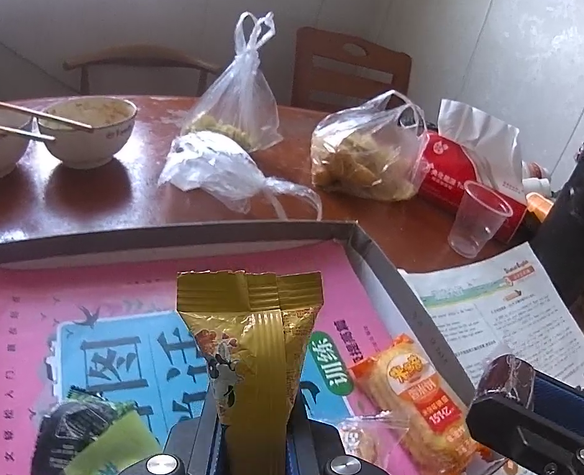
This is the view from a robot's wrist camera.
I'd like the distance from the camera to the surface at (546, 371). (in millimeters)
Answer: about 310 millimeters
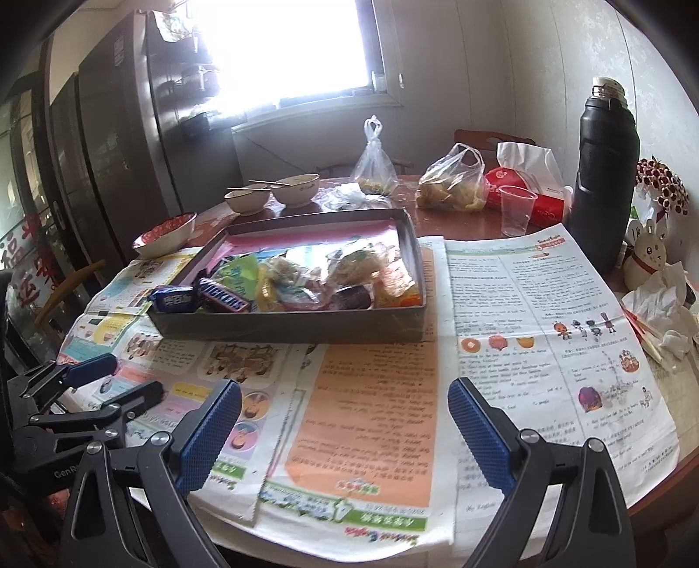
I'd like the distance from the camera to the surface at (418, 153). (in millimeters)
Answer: about 1190 millimeters
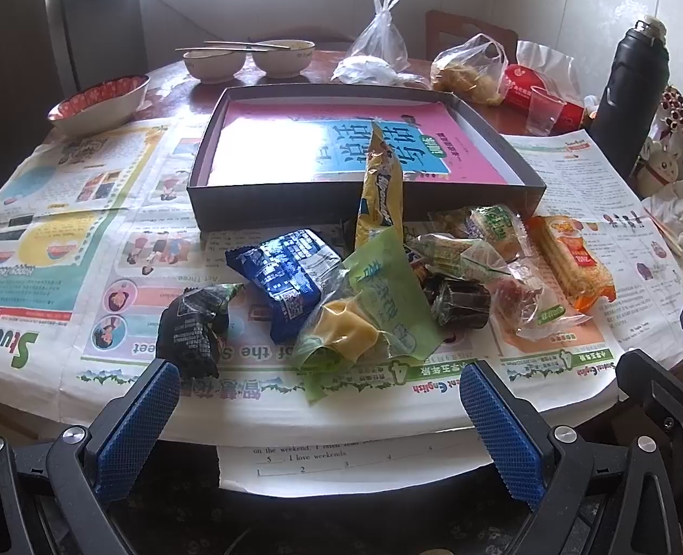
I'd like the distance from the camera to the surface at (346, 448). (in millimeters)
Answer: about 157 millimeters
